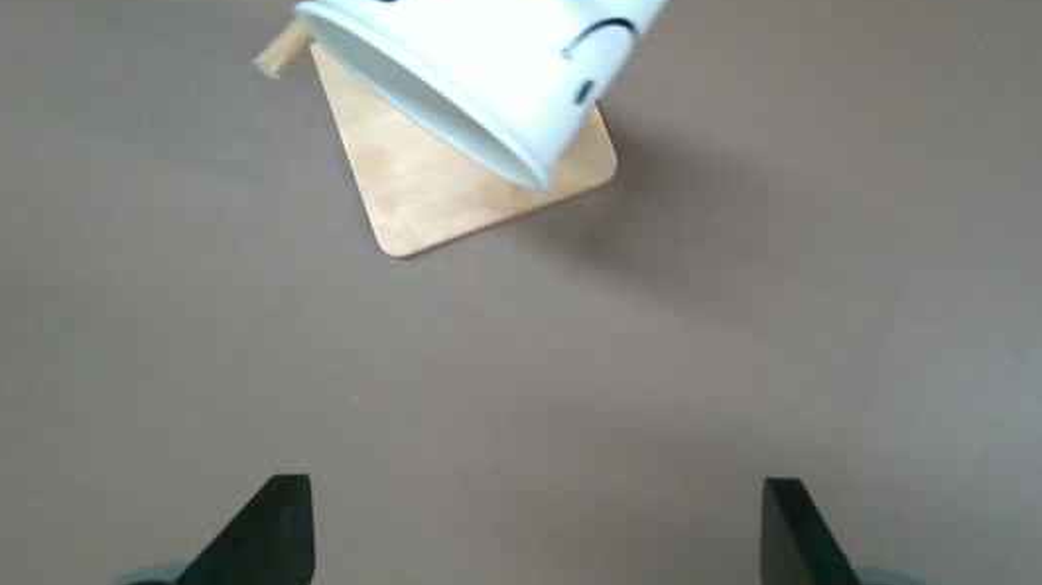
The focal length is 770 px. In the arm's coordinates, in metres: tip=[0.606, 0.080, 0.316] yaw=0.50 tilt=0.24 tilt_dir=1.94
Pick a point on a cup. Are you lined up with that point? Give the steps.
Cup: pixel (503, 8)
Where the gripper would land: (556, 405)
Gap right in the image ≈ -0.008 m
Gap up in the image ≈ 0.129 m
Image right, in the arm's axes = (cos(yaw), sin(yaw)) = (cos(0.50), sin(0.50)) = (0.878, 0.479)
Image up, in the arm's axes = (-sin(yaw), cos(yaw)) = (-0.479, 0.878)
Move = gap right · image right + gap up · image up = -0.008 · (0.878, 0.479) + 0.129 · (-0.479, 0.878) = (-0.069, 0.109) m
Goal = tip + move = (0.606, 0.080) + (-0.069, 0.109) = (0.537, 0.189) m
Distance to move = √((-0.069)² + 0.109²) = 0.129 m
Lined up (within 0.02 m)? 0.129 ≥ 0.02, so no
